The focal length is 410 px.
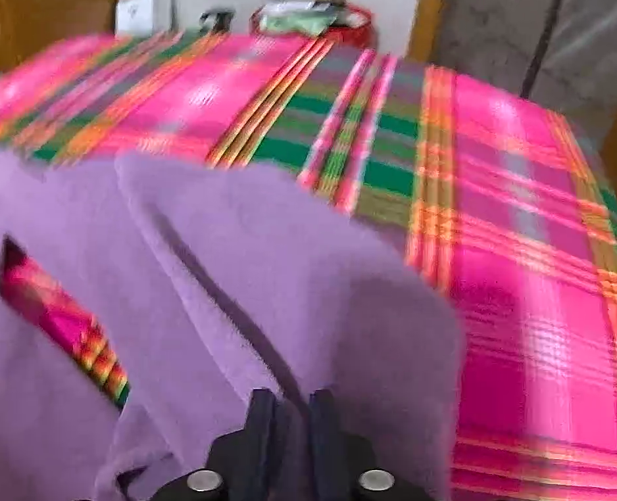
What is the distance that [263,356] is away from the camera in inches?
5.65

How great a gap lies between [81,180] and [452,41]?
1415 millimetres

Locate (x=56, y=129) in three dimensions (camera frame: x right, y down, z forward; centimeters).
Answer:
(-22.4, -11.6, 30.5)

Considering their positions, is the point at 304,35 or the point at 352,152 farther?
the point at 304,35

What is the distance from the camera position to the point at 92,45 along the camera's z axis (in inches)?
18.09

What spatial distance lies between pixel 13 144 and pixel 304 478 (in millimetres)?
366

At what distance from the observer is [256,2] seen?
1.089 m

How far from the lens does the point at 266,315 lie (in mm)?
155

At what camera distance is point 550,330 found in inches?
7.83

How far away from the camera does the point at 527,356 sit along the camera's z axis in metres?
0.187

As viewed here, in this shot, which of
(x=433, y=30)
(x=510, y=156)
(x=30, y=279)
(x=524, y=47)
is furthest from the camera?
(x=524, y=47)

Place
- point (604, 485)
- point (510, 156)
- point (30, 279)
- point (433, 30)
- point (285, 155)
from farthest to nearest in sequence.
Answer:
point (433, 30), point (510, 156), point (285, 155), point (30, 279), point (604, 485)

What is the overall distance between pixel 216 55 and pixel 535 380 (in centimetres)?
42.4

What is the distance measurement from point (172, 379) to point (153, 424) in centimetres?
2.0

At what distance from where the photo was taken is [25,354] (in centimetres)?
15.3

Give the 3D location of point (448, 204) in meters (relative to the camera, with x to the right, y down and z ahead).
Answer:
(0.093, -0.032, 0.260)

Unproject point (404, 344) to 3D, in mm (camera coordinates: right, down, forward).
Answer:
(38, 36, 153)

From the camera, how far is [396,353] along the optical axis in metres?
0.150

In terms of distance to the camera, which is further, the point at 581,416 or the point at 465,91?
the point at 465,91

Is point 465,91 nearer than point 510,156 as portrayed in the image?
No

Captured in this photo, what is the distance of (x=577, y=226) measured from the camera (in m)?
0.264

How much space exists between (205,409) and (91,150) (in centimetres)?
24.1

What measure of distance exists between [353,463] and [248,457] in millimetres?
24
